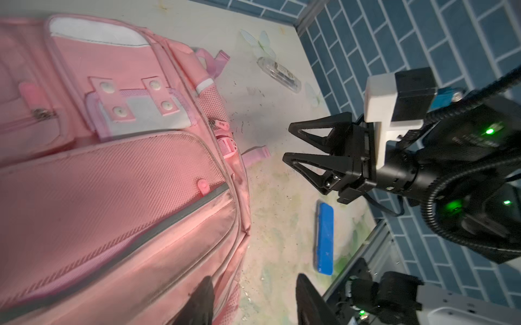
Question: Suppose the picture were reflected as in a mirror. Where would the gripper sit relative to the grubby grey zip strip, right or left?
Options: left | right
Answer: left

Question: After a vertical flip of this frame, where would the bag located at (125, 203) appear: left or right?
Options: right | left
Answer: left

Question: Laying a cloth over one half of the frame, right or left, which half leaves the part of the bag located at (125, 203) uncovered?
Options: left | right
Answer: right

